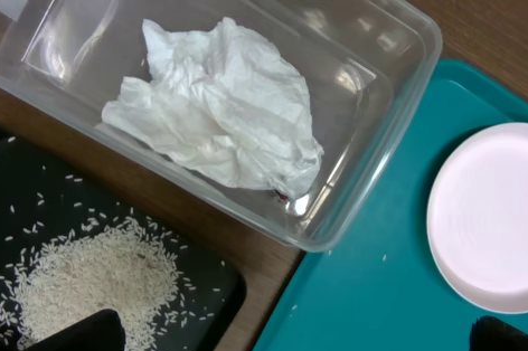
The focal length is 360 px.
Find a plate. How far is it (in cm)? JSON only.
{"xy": [515, 207], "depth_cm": 37.3}
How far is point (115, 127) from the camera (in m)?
0.292
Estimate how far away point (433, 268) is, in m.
0.367
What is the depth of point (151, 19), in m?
0.329
